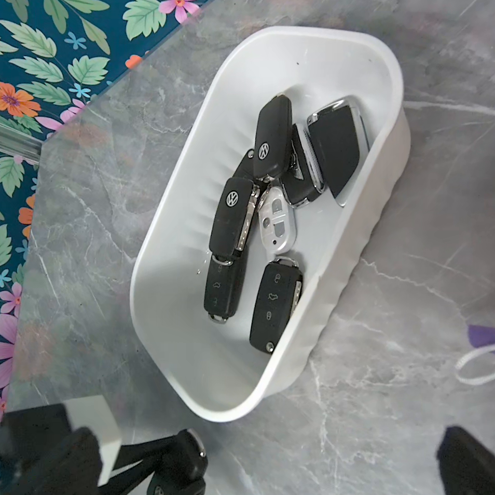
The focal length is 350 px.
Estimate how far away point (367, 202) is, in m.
0.204
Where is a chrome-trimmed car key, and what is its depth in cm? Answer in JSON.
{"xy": [238, 200], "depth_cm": 28.7}
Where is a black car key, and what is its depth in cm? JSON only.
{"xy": [279, 289], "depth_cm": 26.1}
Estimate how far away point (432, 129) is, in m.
0.234
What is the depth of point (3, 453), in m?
0.147
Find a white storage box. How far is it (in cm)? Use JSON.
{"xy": [317, 66], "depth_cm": 25.9}
